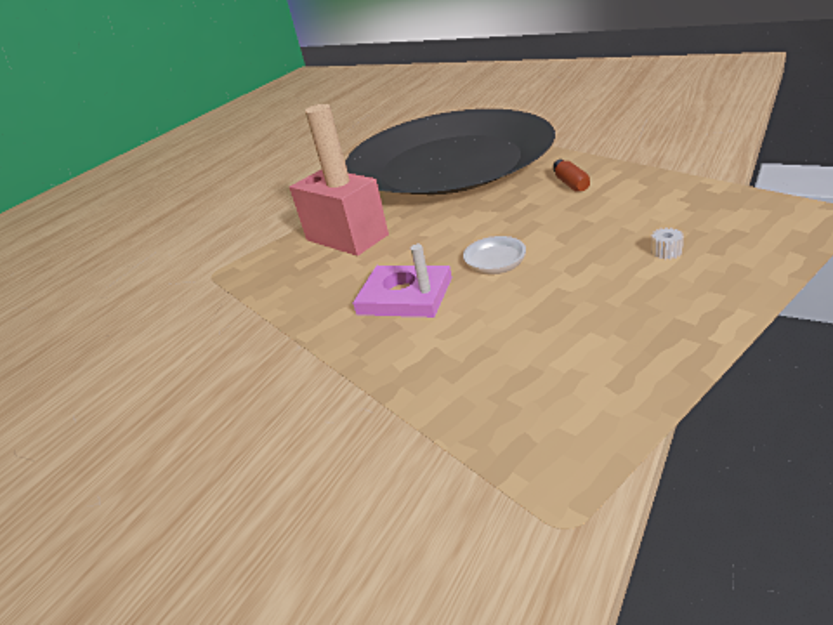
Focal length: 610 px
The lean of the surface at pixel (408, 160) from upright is 89°.
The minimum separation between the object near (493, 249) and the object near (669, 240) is 95mm.
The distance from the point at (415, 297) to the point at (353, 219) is 116mm.
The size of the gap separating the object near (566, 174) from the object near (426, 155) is 13mm.
